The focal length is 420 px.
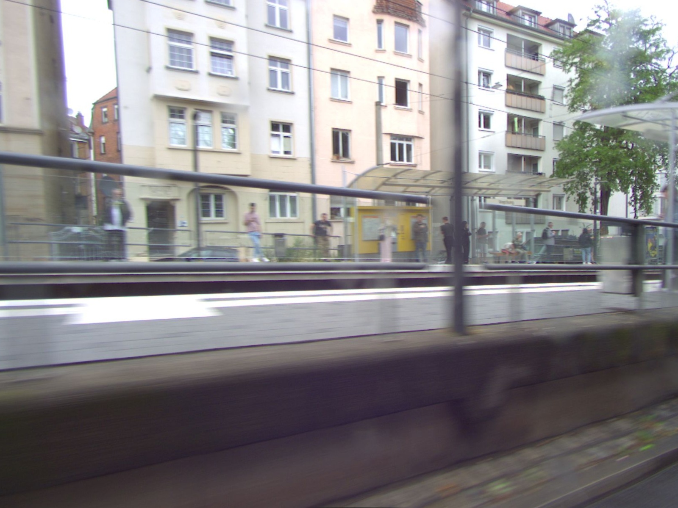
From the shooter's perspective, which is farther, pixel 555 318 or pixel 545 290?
pixel 545 290

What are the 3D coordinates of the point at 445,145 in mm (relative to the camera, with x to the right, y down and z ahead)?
(708, -696, 2749)

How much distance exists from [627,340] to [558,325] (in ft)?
3.30

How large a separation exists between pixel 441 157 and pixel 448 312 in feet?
3.25

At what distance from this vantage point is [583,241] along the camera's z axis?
64.6 feet

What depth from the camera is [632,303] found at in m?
3.93

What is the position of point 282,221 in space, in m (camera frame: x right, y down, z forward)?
(-3.07, -1.73, 23.05)

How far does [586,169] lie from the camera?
29307mm

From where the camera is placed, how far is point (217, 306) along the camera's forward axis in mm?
3223

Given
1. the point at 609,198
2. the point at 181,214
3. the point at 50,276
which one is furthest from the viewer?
the point at 609,198

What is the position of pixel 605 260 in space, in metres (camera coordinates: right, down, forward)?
(2.49, 0.06, 3.77)

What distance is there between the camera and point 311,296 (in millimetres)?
3895

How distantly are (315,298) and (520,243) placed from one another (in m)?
16.2

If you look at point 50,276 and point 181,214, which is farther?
point 181,214

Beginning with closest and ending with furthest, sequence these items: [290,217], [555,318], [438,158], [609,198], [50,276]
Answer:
[438,158]
[555,318]
[50,276]
[290,217]
[609,198]

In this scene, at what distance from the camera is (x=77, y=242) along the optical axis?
1917 millimetres

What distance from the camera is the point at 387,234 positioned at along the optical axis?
1401cm

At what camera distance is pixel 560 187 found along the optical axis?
33.3m

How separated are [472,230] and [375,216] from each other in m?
11.6

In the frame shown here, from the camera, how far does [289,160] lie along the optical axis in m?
23.1

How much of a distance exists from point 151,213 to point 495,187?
19051mm

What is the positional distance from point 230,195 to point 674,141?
1958cm

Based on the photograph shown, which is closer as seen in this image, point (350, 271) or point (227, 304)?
point (227, 304)
